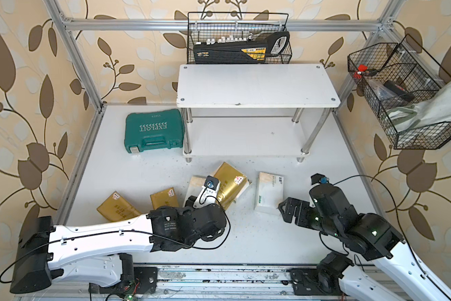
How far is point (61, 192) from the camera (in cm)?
97.4
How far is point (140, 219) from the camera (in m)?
0.504
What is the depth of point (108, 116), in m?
1.207
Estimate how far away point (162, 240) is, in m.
0.489
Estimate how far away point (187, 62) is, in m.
0.870
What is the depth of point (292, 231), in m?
0.851
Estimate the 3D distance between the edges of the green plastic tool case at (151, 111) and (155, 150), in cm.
18.0
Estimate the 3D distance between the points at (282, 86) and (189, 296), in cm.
69.5
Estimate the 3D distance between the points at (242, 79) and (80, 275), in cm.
68.5
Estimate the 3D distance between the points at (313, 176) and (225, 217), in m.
0.300
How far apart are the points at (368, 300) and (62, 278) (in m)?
0.669
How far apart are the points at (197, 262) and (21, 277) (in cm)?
51.1
